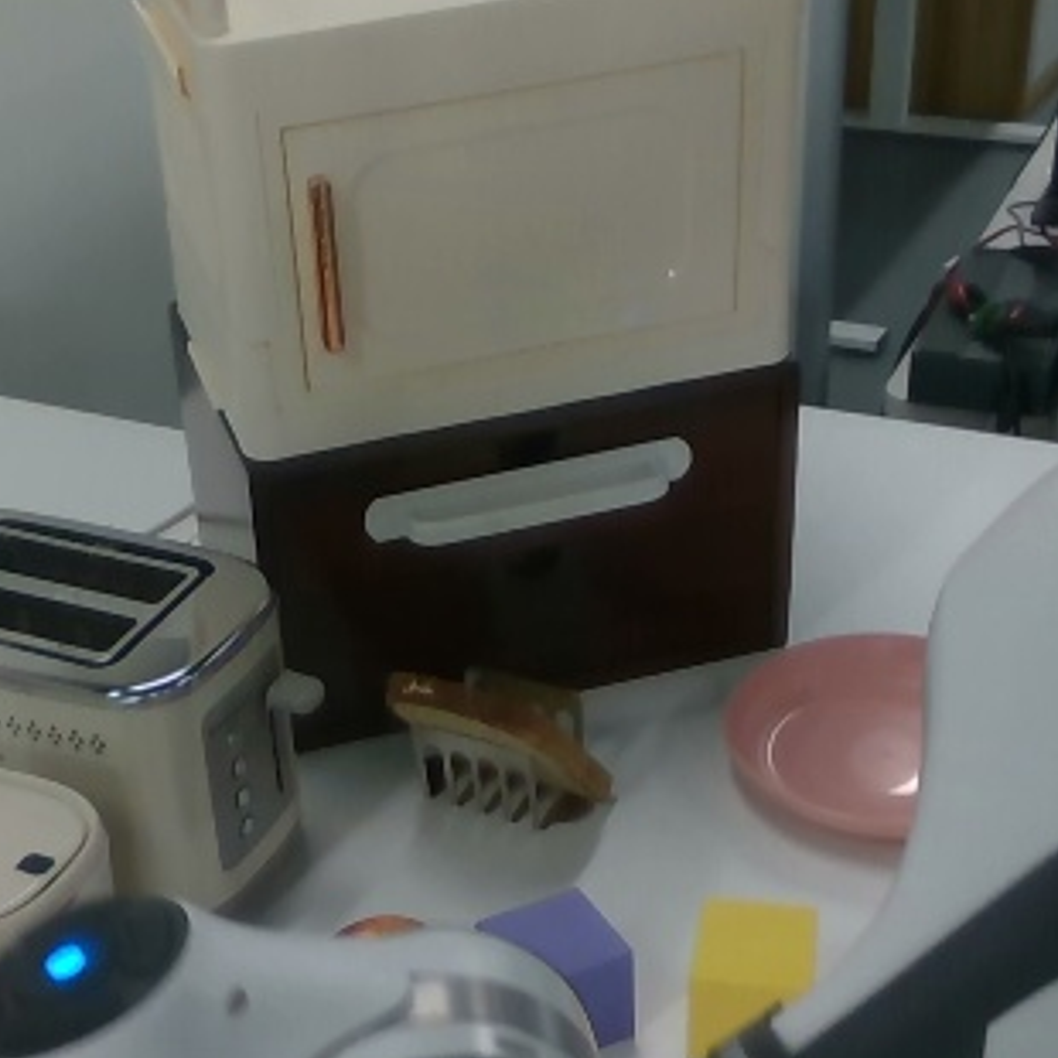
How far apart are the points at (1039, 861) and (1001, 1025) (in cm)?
3.6
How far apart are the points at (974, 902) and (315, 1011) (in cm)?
17.5
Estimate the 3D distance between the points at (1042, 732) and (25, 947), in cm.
26.7
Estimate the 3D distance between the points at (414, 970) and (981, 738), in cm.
16.6
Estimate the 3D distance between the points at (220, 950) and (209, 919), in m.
0.014
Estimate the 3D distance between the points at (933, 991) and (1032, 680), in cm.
7.8
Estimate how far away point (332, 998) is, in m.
0.546
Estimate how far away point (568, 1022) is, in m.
0.563
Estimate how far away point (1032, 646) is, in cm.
48.0
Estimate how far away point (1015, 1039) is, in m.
0.450
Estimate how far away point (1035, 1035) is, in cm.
45.0
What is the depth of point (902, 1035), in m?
0.448
